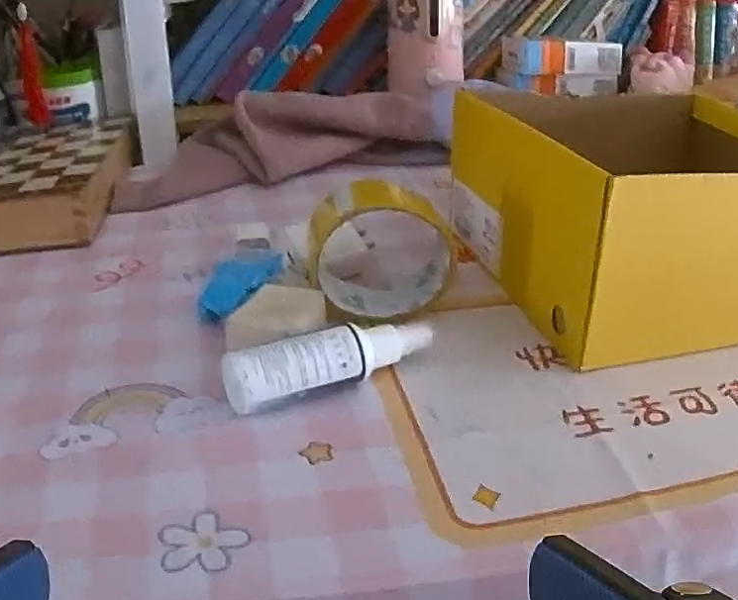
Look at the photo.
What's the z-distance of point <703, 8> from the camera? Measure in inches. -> 36.8 in
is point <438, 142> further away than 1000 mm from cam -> nope
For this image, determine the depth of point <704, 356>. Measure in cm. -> 43.7 cm
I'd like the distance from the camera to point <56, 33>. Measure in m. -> 0.890 m
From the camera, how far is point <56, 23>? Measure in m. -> 0.902 m
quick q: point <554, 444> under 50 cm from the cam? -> yep
